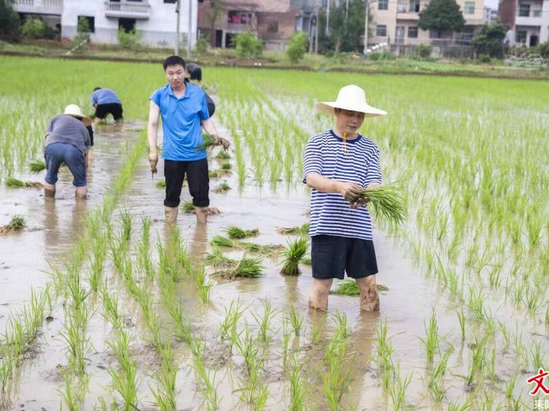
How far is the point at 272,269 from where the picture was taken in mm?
4773

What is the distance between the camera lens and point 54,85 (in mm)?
17243

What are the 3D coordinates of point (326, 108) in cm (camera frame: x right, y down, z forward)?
(25, -47, 397)

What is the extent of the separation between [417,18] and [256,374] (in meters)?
50.8

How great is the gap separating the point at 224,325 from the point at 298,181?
174 inches

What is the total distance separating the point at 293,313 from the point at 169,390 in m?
0.89

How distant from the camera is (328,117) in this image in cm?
1348

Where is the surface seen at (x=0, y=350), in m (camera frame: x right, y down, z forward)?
(-1.09, 0.58, 3.31)

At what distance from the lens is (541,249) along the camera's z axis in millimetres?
5273

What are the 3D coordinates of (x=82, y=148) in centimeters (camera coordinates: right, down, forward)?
(-152, -45, 656)

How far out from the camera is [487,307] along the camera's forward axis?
4086mm

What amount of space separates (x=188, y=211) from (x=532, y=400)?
3895 millimetres

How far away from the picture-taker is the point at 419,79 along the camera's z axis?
92.9 feet

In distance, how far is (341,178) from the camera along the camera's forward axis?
3.78m

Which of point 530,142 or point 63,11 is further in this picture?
point 63,11

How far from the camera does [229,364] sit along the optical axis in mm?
3241

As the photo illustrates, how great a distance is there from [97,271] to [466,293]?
1952 millimetres

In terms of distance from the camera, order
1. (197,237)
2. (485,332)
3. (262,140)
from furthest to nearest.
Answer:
(262,140)
(197,237)
(485,332)

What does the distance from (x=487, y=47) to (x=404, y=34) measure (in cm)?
757

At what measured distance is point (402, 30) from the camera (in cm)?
5238

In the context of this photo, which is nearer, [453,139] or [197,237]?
[197,237]

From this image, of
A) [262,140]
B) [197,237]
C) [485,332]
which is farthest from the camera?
[262,140]
